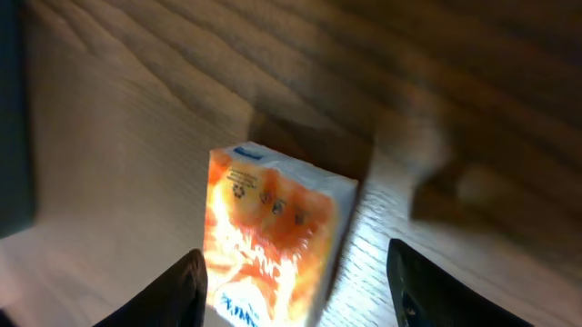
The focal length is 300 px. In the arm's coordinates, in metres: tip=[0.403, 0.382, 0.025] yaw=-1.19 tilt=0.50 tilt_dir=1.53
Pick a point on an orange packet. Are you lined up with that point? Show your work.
Orange packet: pixel (272, 237)
Spot straight below the gripper: (291, 266)
Gap right in the picture ≈ -0.007 m
Gap up in the picture ≈ 0.009 m
Picture right, in the arm's axes = (cos(yaw), sin(yaw)) = (cos(-1.19), sin(-1.19)) = (0.372, -0.928)
Picture up, in the arm's axes = (-sin(yaw), cos(yaw)) = (0.928, 0.372)
Move = gap right * picture right + gap up * picture up = -0.007 * (0.372, -0.928) + 0.009 * (0.928, 0.372) = (0.006, 0.010) m
Target = tip + move = (0.403, 0.382) + (0.006, 0.010) = (0.409, 0.392) m
Distance to move = sqrt(0.006^2 + 0.010^2) = 0.012 m
Lined up (within 0.02 m)? 0.012 < 0.02, so yes
